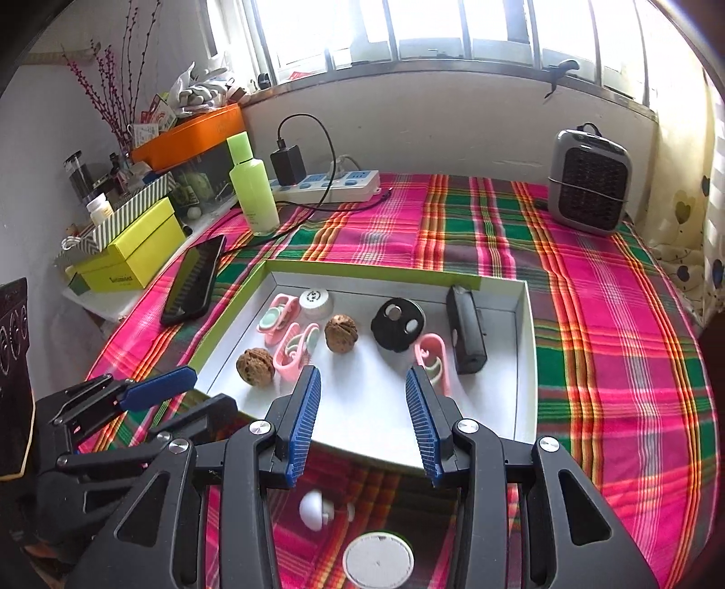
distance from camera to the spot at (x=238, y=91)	17.2 inches
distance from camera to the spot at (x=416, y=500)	5.2 inches
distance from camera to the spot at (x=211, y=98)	15.0 inches
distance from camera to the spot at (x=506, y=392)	6.6 inches
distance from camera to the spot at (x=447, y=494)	5.2 inches
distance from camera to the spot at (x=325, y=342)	8.9 inches
